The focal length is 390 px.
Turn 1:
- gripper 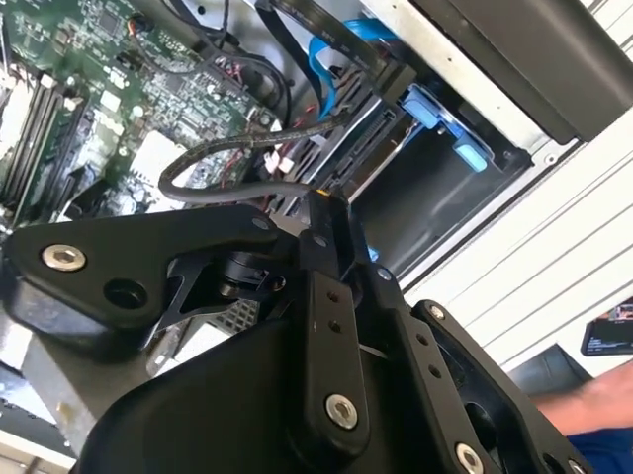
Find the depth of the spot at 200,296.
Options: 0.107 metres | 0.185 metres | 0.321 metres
0.107 metres
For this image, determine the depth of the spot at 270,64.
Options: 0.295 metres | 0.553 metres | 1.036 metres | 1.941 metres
0.295 metres
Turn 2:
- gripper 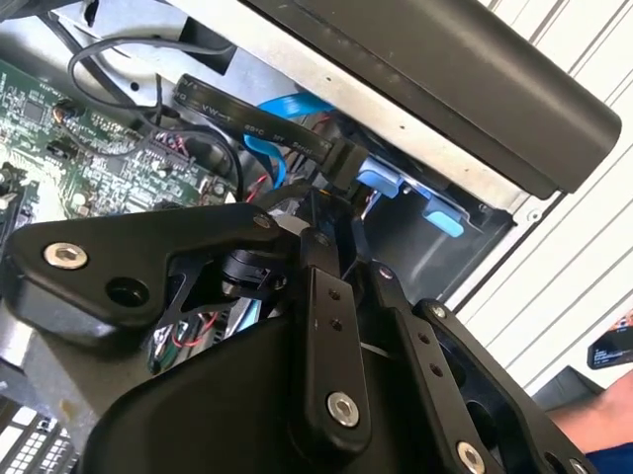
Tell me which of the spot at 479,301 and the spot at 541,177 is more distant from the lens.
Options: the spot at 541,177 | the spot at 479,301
the spot at 479,301
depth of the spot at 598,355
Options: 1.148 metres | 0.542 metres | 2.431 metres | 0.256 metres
0.542 metres
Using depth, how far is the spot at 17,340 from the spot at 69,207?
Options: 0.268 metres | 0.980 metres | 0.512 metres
0.268 metres
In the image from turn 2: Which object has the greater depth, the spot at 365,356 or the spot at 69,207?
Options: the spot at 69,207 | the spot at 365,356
the spot at 69,207
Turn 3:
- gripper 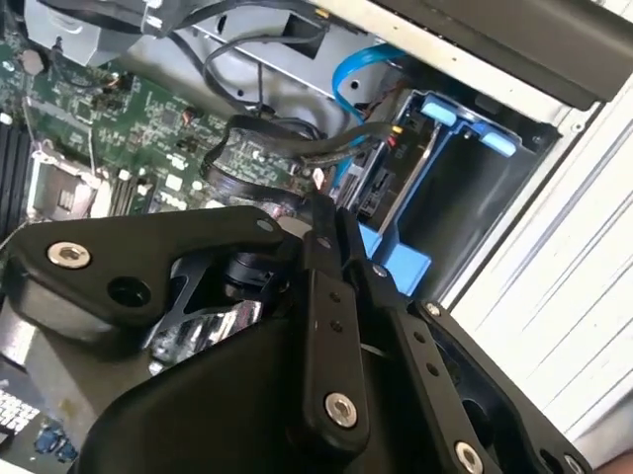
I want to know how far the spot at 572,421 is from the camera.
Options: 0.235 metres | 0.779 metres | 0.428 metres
0.428 metres
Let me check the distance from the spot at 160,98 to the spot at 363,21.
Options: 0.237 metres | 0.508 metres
0.237 metres
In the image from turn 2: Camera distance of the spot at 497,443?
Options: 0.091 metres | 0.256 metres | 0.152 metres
0.091 metres
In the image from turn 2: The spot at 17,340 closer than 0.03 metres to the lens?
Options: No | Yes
No
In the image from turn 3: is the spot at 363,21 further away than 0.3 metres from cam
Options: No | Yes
No
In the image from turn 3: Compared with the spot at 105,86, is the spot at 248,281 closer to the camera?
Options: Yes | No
Yes
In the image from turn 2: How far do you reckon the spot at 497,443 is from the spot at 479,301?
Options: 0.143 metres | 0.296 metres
0.296 metres
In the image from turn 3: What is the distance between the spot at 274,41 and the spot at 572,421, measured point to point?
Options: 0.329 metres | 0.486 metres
0.486 metres
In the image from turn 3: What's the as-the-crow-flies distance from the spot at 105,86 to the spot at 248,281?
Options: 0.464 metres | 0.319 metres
0.319 metres
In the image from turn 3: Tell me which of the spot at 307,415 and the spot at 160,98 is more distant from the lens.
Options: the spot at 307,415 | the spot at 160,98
the spot at 160,98
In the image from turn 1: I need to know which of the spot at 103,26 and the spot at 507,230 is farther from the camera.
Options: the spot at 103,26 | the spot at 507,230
the spot at 507,230
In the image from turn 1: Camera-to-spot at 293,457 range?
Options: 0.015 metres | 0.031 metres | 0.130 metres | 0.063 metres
0.063 metres
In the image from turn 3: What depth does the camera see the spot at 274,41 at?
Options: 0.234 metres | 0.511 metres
0.234 metres
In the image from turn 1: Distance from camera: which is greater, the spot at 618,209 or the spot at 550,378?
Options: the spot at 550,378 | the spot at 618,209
the spot at 550,378
